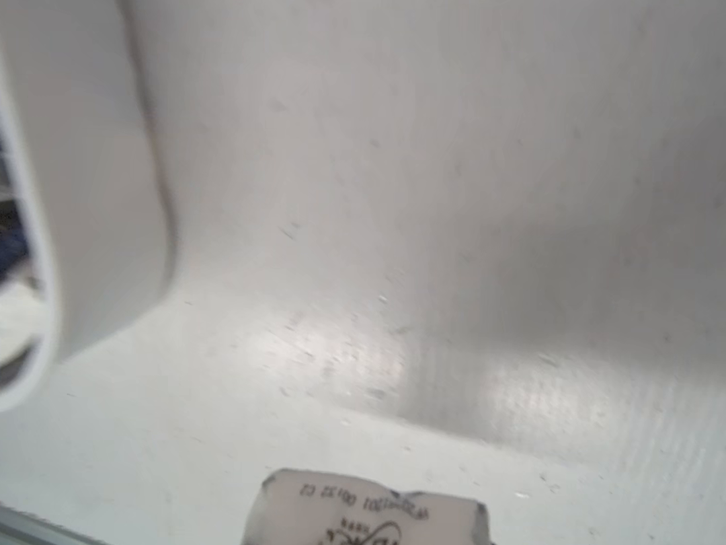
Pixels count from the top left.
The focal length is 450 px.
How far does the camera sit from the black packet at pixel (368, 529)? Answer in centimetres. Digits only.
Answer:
6.6
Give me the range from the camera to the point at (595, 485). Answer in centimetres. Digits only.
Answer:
15.9
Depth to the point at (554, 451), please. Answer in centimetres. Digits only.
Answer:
16.0
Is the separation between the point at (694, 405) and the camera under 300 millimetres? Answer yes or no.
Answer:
yes
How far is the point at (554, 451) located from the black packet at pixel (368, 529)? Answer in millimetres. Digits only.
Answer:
116
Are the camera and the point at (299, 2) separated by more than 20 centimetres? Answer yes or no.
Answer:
no
